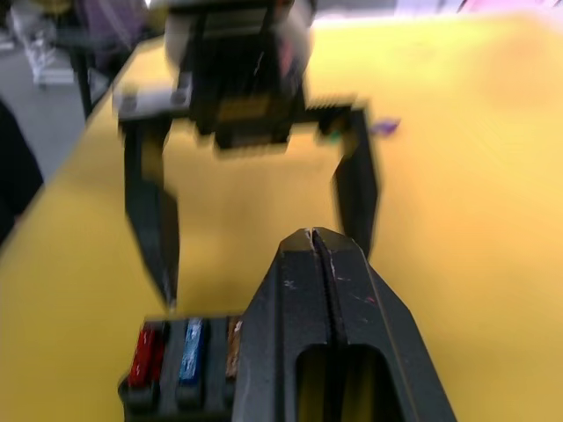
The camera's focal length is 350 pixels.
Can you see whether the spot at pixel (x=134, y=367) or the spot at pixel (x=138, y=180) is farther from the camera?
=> Of the spot at pixel (x=134, y=367) and the spot at pixel (x=138, y=180), the one sitting further away is the spot at pixel (x=138, y=180).
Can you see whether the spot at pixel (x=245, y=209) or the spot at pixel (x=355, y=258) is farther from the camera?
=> Of the spot at pixel (x=245, y=209) and the spot at pixel (x=355, y=258), the one sitting further away is the spot at pixel (x=245, y=209).
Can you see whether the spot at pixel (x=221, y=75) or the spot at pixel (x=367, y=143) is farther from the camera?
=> Of the spot at pixel (x=221, y=75) and the spot at pixel (x=367, y=143), the one sitting further away is the spot at pixel (x=367, y=143).
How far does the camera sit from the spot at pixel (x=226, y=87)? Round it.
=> The camera sees the spot at pixel (x=226, y=87) at a depth of 13 cm.
